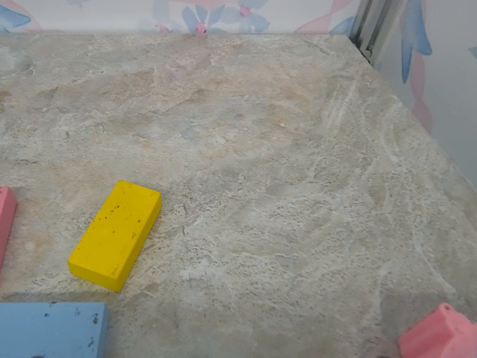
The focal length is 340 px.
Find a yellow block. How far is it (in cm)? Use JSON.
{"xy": [102, 258], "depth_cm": 18.3}
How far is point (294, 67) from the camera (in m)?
0.36
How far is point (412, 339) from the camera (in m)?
0.17
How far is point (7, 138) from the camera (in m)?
0.26
